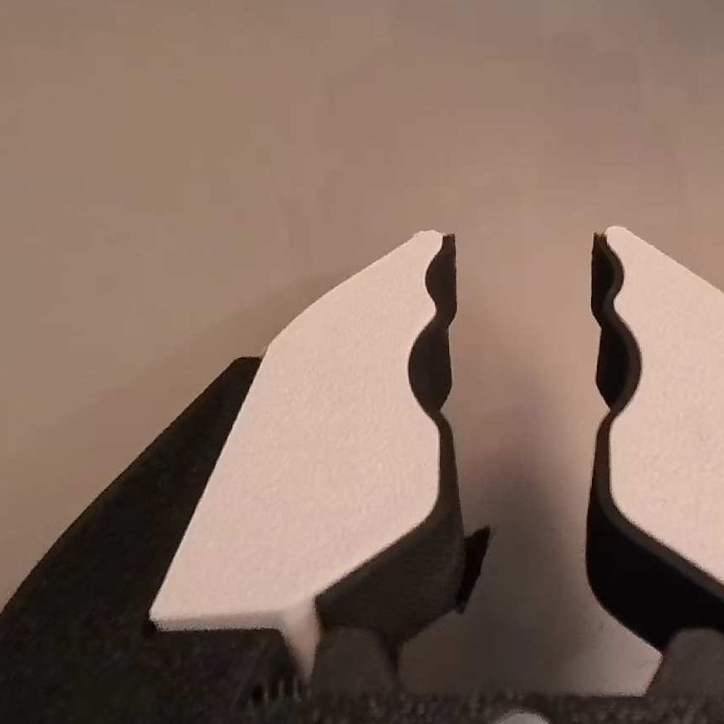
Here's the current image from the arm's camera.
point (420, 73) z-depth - 0.207 m
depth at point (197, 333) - 0.184 m
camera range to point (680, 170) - 0.187 m
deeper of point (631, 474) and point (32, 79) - point (32, 79)
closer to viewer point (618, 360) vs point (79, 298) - point (618, 360)
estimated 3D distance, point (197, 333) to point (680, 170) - 0.146 m
